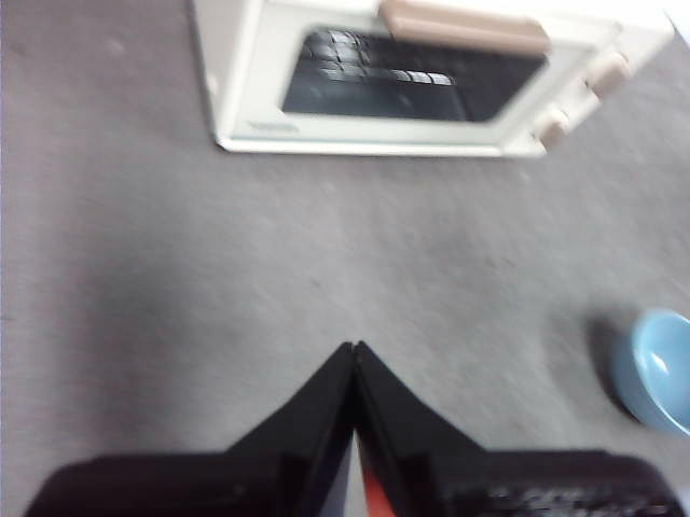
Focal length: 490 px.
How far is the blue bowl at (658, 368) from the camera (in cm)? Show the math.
Actual size ~ 10.6 cm
Edges: (650, 311), (650, 425)
Size in pixels = 425 - 311 = 114 px
Distance = focal length * actual size / size in pixels = 490 * 10.6 / 114 = 45.6 cm
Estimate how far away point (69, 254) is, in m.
0.36
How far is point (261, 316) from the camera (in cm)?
39.3
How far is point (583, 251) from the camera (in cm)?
56.3
